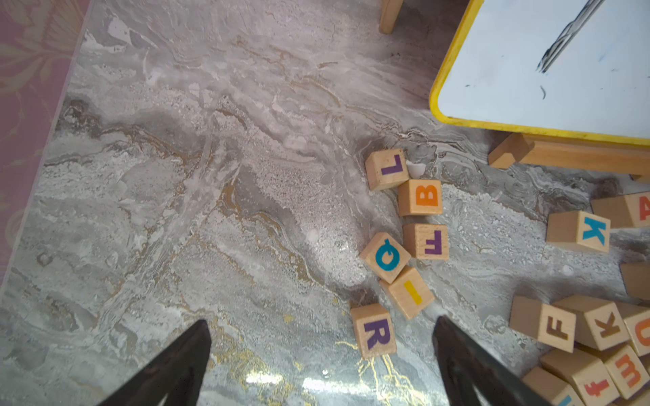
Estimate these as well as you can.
**Question:** Horizontal alignment with the block at [371, 317] requires moving which way, left or right?
**Answer:** right

**Question:** What's the approach distance from the fingertips to the block at [371, 317] in inches?
**Answer:** 2.5

